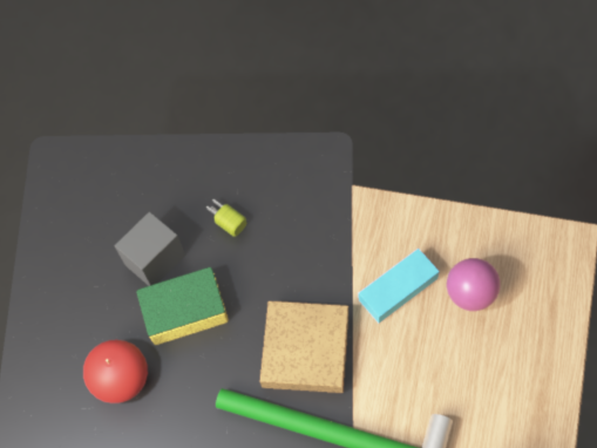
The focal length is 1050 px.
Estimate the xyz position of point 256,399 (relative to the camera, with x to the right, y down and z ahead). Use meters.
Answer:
(-0.051, 0.213, 1.278)

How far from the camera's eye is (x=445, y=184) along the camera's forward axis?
7.735 ft

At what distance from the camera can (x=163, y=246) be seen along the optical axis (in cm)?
131.8

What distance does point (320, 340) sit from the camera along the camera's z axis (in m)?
1.29

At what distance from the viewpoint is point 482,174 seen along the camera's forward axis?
2.36 metres

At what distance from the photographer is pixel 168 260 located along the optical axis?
1.35 metres

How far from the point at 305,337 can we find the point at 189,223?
9.20 inches

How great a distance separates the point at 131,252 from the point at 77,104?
1266mm

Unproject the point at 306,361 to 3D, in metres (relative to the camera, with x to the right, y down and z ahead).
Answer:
(0.010, 0.168, 1.285)

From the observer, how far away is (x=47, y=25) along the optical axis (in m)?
2.60

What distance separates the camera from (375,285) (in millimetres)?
1323

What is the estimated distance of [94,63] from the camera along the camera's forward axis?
2548 mm

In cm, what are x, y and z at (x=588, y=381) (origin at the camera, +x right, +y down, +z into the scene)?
(59.7, 32.5, 215.1)

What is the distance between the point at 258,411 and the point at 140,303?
202mm

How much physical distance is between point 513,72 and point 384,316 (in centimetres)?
130.4

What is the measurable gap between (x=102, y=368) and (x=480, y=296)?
0.46m

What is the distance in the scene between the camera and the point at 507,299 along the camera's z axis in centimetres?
133.2
